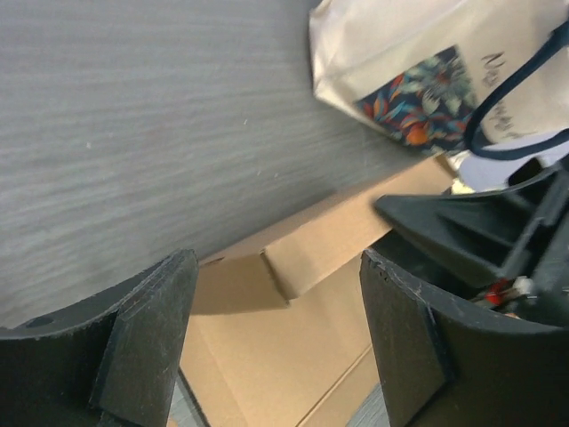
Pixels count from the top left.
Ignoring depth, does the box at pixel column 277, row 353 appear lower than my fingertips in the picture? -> Yes.
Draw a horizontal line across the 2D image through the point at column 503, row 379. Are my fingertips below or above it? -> Above.
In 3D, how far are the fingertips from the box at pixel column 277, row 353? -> Roughly 0.185 m.
